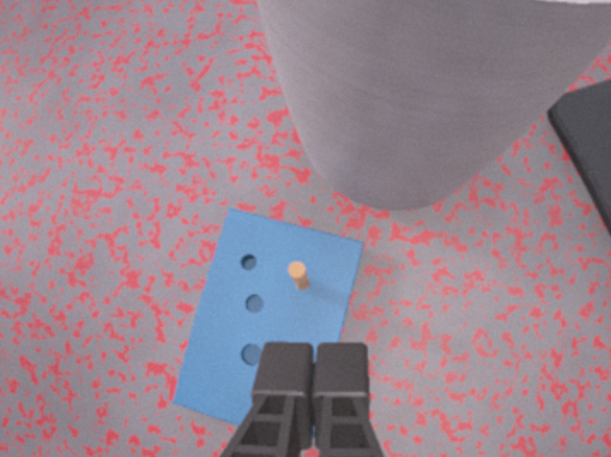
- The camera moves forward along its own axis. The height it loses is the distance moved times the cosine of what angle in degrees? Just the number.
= 16
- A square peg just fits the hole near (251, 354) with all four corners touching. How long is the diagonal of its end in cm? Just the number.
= 0.7
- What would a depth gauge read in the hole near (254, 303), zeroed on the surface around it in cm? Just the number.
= 0.4
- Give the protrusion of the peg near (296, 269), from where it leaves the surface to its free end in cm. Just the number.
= 2.6
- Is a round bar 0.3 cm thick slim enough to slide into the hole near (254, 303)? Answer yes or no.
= yes
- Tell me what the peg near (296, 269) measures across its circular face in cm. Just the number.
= 0.5
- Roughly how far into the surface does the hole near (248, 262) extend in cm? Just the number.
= 0.7
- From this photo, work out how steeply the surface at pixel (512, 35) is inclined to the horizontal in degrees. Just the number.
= 90
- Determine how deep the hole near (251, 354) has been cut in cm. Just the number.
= 0.5
